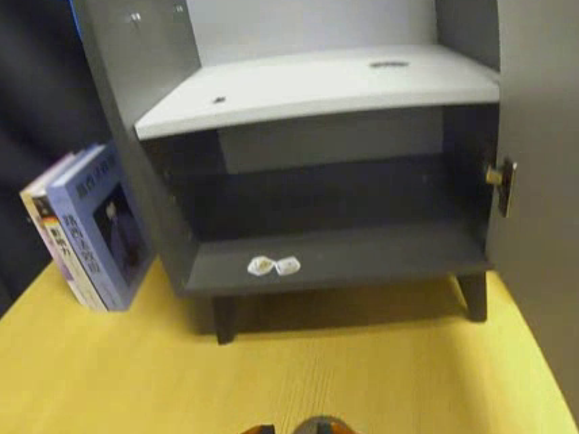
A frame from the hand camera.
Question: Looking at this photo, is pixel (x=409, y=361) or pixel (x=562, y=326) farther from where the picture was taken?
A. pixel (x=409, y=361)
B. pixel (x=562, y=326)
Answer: A

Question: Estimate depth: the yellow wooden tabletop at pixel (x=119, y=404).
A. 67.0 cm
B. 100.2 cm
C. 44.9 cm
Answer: C

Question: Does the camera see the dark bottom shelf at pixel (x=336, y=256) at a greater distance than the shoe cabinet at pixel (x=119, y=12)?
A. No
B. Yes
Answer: B

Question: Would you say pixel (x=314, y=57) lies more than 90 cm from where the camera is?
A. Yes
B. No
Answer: B

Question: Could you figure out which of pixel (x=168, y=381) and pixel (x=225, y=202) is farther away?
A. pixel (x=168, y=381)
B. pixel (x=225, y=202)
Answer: B

